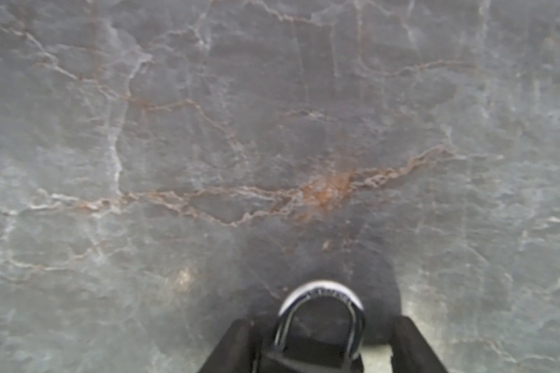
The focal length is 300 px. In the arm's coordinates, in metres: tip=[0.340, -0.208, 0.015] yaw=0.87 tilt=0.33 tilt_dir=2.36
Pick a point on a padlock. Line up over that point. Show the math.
Padlock: pixel (308, 372)
Spot straight below the gripper: (313, 340)
Gap right in the image ≈ -0.002 m
Gap up in the image ≈ -0.003 m
Image right, in the arm's axes = (cos(yaw), sin(yaw)) = (cos(0.87), sin(0.87)) = (0.645, 0.764)
Image up, in the arm's axes = (-sin(yaw), cos(yaw)) = (-0.764, 0.645)
Move = gap right × image right + gap up × image up = -0.002 × (0.645, 0.764) + (-0.003) × (-0.764, 0.645) = (0.001, -0.003) m
Target = tip + move = (0.340, -0.208) + (0.001, -0.003) = (0.341, -0.211) m
Distance to move = √(0.001² + (-0.003)²) = 0.003 m
Lined up before moving (within 0.02 m)? 0.003 < 0.02, so yes
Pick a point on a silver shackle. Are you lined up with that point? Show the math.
Silver shackle: pixel (321, 288)
Spot straight below the gripper: (313, 340)
Gap right in the image ≈ 0.003 m
Gap up in the image ≈ 0.014 m
Image right, in the arm's axes = (cos(yaw), sin(yaw)) = (cos(0.87), sin(0.87)) = (0.645, 0.764)
Image up, in the arm's axes = (-sin(yaw), cos(yaw)) = (-0.764, 0.645)
Move = gap right × image right + gap up × image up = 0.003 × (0.645, 0.764) + 0.014 × (-0.764, 0.645) = (-0.009, 0.011) m
Target = tip + move = (0.340, -0.208) + (-0.009, 0.011) = (0.331, -0.197) m
Distance to move = √((-0.009)² + 0.011²) = 0.014 m
Lined up (within 0.02 m)? 0.014 < 0.02, so yes
